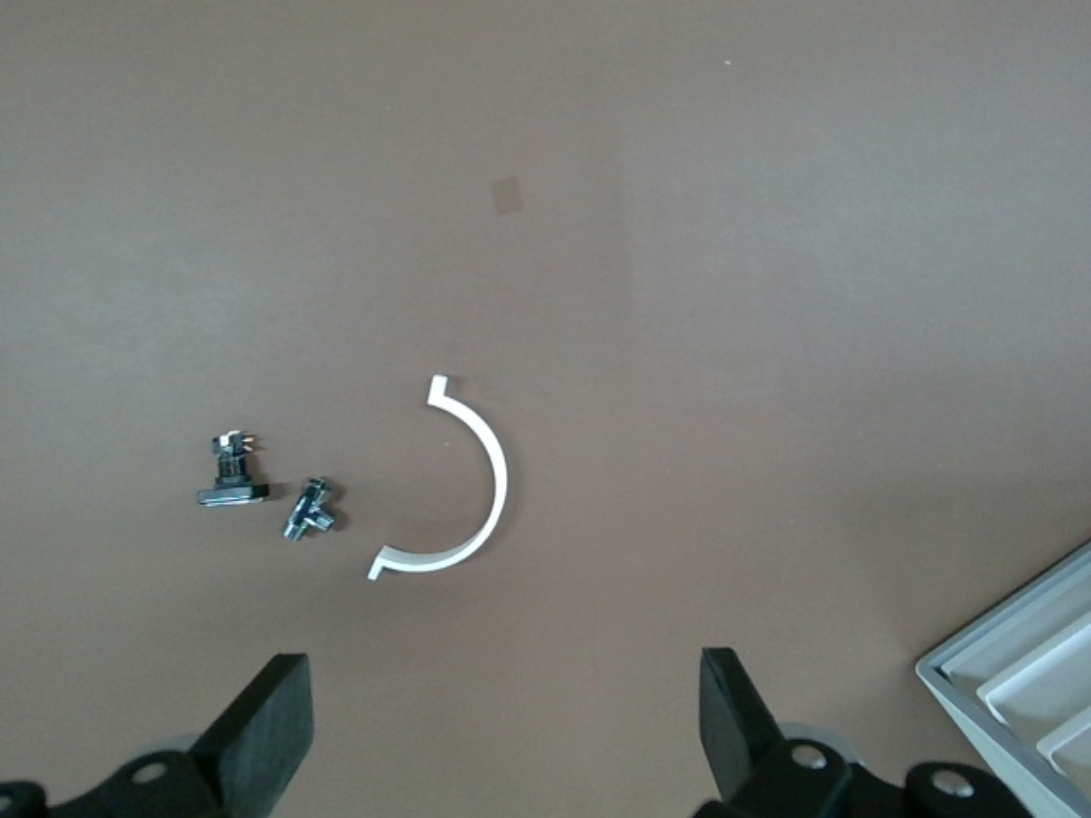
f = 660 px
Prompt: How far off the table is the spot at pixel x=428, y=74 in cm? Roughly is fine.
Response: Its height is 0 cm.

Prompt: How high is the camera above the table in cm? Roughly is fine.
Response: The camera is at 58 cm.

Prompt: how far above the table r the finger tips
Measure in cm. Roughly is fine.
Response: I'd estimate 43 cm.

